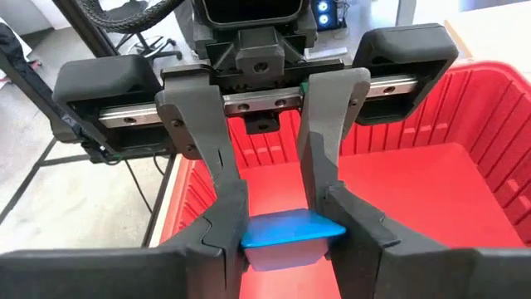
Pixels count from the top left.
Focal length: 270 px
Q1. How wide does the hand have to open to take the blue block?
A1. 0.019 m

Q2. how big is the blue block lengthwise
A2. 0.029 m

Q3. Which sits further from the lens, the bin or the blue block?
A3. the bin

